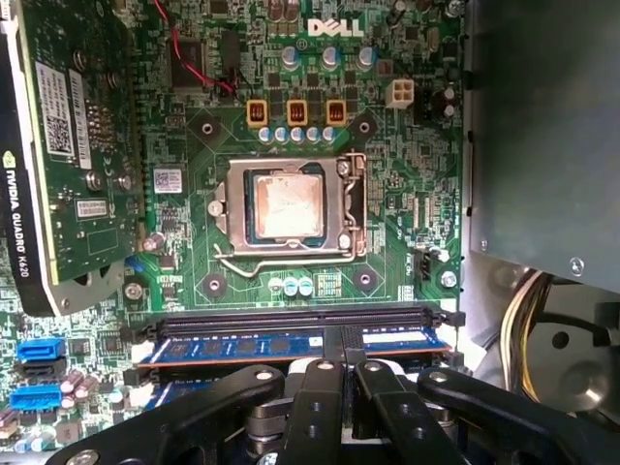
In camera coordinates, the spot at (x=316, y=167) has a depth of 18 centimetres.
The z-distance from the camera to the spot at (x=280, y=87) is 18 centimetres.
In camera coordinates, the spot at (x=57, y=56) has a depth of 12 centimetres.
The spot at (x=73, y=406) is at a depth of 19 centimetres.
